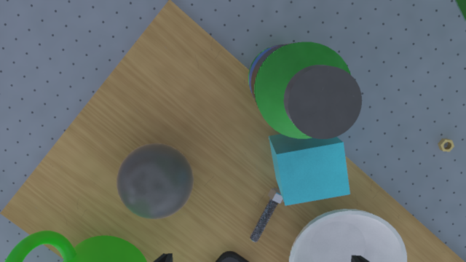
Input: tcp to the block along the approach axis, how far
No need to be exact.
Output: I'd say 13 cm.
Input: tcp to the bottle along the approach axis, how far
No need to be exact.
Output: I'd say 4 cm.
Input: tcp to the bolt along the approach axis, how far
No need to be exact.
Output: I'd say 17 cm.
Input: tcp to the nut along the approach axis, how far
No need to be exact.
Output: I'd say 18 cm.
